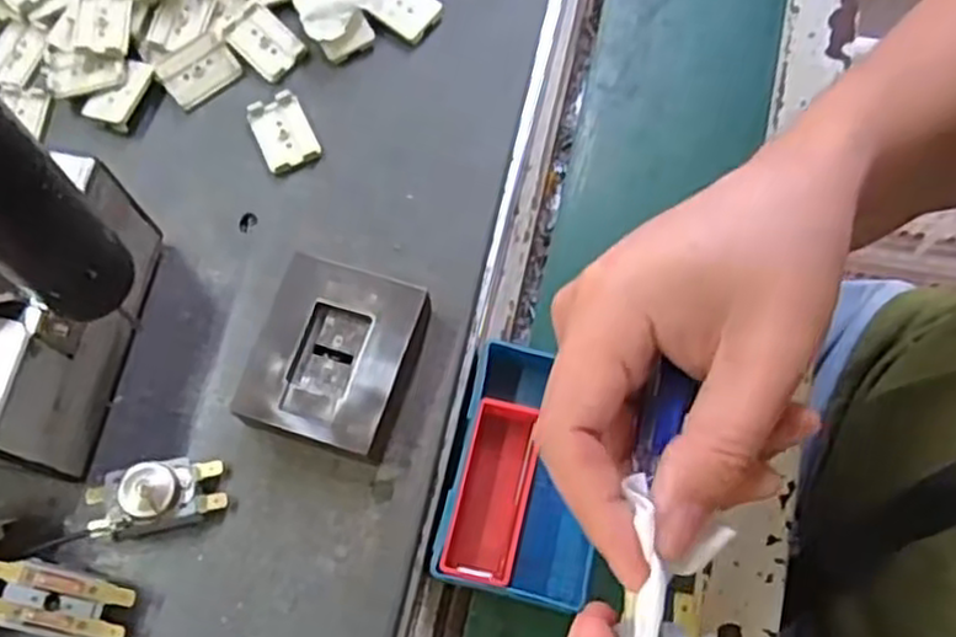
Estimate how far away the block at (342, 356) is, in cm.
39.1
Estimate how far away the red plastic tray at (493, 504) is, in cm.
40.5
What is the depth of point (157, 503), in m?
0.37
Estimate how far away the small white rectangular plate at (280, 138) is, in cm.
43.7
